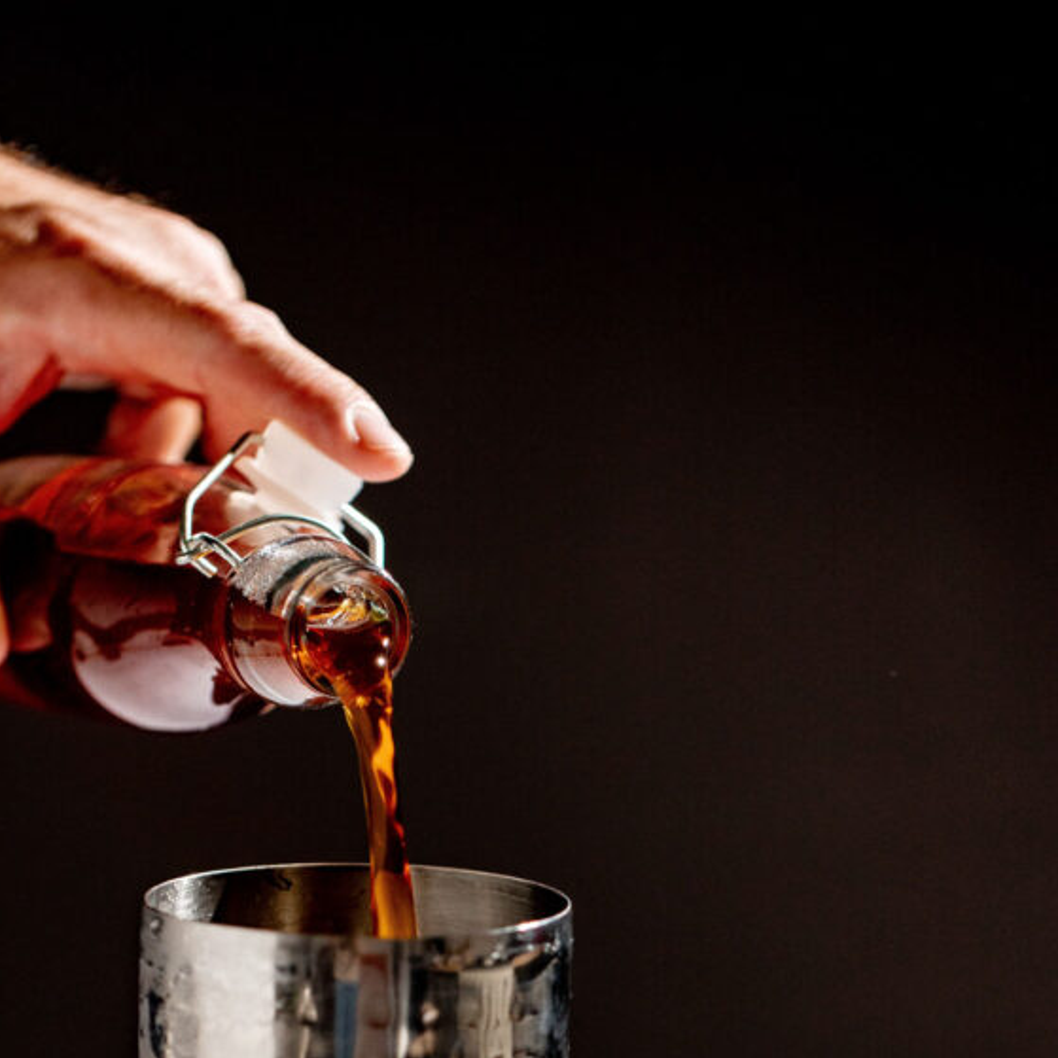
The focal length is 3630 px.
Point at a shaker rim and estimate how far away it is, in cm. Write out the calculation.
Pixel: (421, 879)
Edges: (142, 898), (568, 913)
Span in the image = sqrt((568 - 142)^2 + (913 - 898)^2) = 426 px
Actual span ≈ 8.8 cm
Depth = focal length * actual span / span in the image = 3630 * 8.8 / 426 = 75.0 cm
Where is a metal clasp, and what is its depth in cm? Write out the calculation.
Pixel: (220, 542)
Edges: (184, 517), (383, 534)
Span in the image = sqrt((383 - 184)^2 + (534 - 517)^2) = 200 px
Actual span ≈ 4.3 cm
Depth = focal length * actual span / span in the image = 3630 * 4.3 / 200 = 78.0 cm
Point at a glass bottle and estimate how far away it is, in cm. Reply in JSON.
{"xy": [173, 612], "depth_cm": 80.3}
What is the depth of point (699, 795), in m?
0.990
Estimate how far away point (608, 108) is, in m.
0.947
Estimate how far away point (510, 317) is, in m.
0.959
